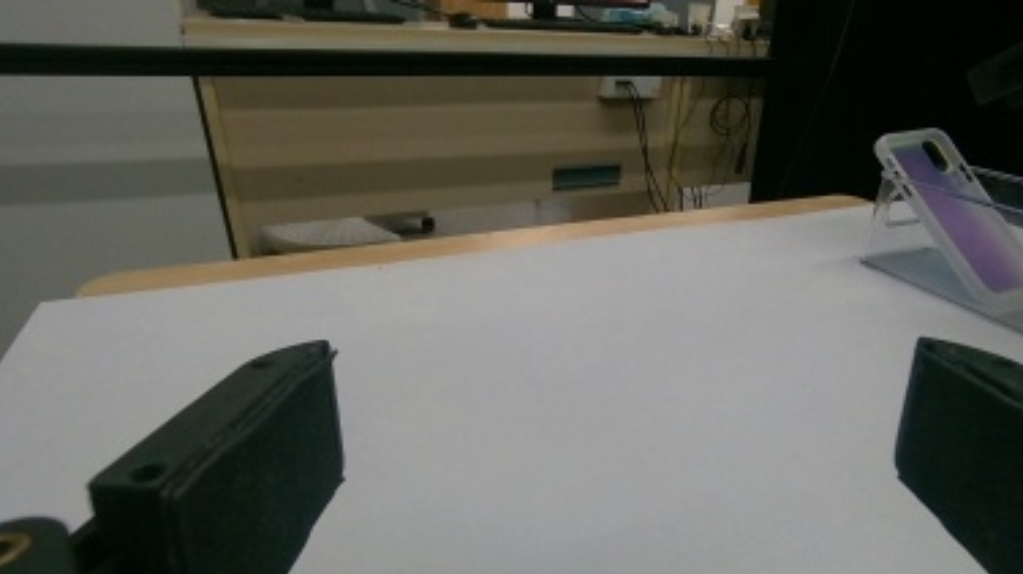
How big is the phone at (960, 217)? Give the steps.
True size ≈ 15.0 cm
Edges: (904, 135), (1019, 303)
Size in pixels = √((1019 − 904)² + (303 − 135)²) = 204 px
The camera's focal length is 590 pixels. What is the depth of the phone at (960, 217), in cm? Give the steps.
Distance = focal length × true size ÷ size in pixels = 590 × 15.0 ÷ 204 = 43.4 cm
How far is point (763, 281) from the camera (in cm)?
42.8
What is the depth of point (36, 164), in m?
1.081
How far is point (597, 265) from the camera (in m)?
0.444
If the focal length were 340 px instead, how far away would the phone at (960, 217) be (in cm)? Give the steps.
Distance = focal length × true size ÷ size in pixels = 340 × 15.0 ÷ 204 = 25.0 cm
